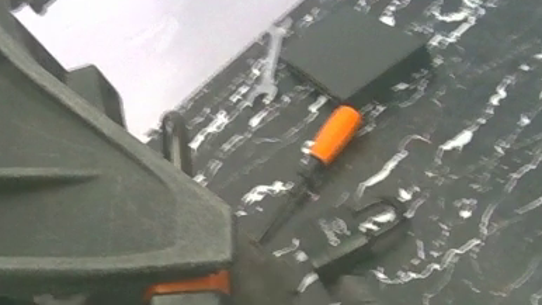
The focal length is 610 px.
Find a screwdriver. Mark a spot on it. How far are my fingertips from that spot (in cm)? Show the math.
Where the fingertips would meet: pixel (199, 282), depth ≈ 14.9 cm
Screwdriver: pixel (343, 122), depth ≈ 57.2 cm
Ahead = object depth - fingertip depth = 57.2 - 14.9 = 42.3 cm
Right of the fingertips ≈ 11.3 cm
Down from the fingertips ≈ -9.9 cm
Distance = √(ahead² + right² + down²) = √(42.3² + 11.3² + (-9.9)²) = 44.9 cm
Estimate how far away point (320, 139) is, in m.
0.571
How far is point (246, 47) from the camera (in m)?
0.820
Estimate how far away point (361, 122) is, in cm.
59.5
